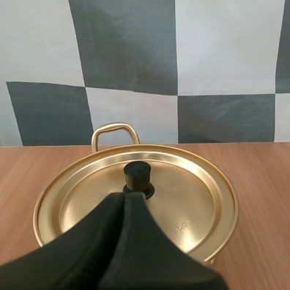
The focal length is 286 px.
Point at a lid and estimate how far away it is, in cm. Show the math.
Pixel: (188, 198)
Endpoints: (52, 181), (237, 201)
Span in the image = sqrt((237 - 52)**2 + (201 - 181)**2) = 186 px
True span ~ 16.6 cm
Depth = focal length * true span / span in the image = 286 * 16.6 / 186 = 25.5 cm
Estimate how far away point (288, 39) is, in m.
0.43
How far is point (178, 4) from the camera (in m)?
0.42
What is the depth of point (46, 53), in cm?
47.0
